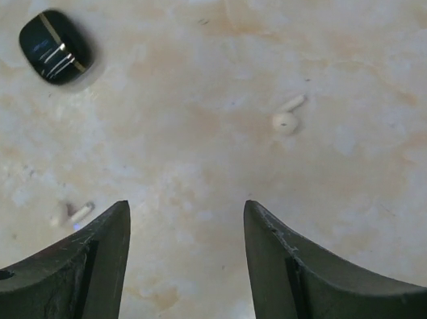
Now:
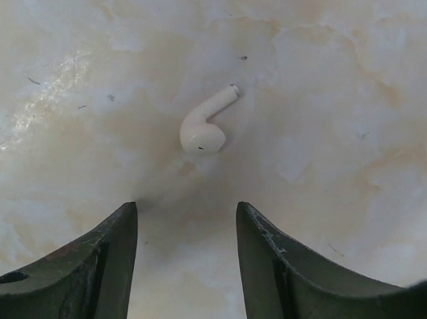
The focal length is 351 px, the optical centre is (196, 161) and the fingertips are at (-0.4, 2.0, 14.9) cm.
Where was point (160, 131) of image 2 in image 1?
[259, 122]
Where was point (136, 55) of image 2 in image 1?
[247, 81]
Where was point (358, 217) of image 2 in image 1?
[401, 184]
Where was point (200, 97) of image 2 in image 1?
[282, 102]
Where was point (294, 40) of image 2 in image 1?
[337, 69]
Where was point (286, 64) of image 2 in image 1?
[333, 82]
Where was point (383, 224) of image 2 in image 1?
[423, 191]
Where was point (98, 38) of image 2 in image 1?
[228, 73]
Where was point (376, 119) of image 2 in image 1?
[401, 114]
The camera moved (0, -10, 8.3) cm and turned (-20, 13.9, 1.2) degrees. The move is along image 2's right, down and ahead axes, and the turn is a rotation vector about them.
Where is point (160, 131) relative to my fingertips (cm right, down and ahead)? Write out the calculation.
Same point in image 1: (259, 122)
Lens distortion: small
Without the rotation = (259, 122) rotated by (20, -13.9, -1.2) degrees = (172, -12)
Disparity in y = -12 - 131 = -143 px
Pixels from centre = -12 - 161 = -173 px
Depth = (focal length × move down - pixels from centre × move ahead) / disparity = (351 × (-10) - (-173) × 8.3) / (-143) = (-3510 - (-1435.9)) / (-143) = -2074.1 / (-143) = 14.5 cm
Right of the camera = (x - centre x) × depth / focal length = (160 - 196) × 14.5 / 351 = -1.5 cm
Down from the camera = (y - centre y) × depth / focal length = (131 - 161) × 14.5 / 351 = -1.2 cm
Offset = (right, down, depth) - fingertips = (-1.5, -1.2, 14.5) - (-0.4, 2.0, 14.9) = (-1.1, -3.2, -0.4) cm
Is that point where the fingertips would close? no
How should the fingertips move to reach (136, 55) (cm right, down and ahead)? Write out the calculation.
Same point in image 1: (247, 81)
Lens distortion: small
Without the rotation = (247, 81) rotated by (20, -13.9, -1.2) degrees = (158, -65)
Disparity in y = -65 - 55 = -120 px
Pixels from centre = -65 - 161 = -226 px
Depth = (focal length × move down - pixels from centre × move ahead) / disparity = (351 × (-10) - (-226) × 8.3) / (-120) = (-3510 - (-1875.8)) / (-120) = -1634.2 / (-120) = 13.6 cm
Right of the camera = (x - centre x) × depth / focal length = (136 - 196) × 13.6 / 351 = -2.3 cm
Down from the camera = (y - centre y) × depth / focal length = (55 - 161) × 13.6 / 351 = -4.1 cm
Offset = (right, down, depth) - fingertips = (-2.3, -4.1, 13.6) - (-0.4, 2.0, 14.9) = (-1.9, -6.1, -1.3) cm
Is that point where the fingertips would close? no
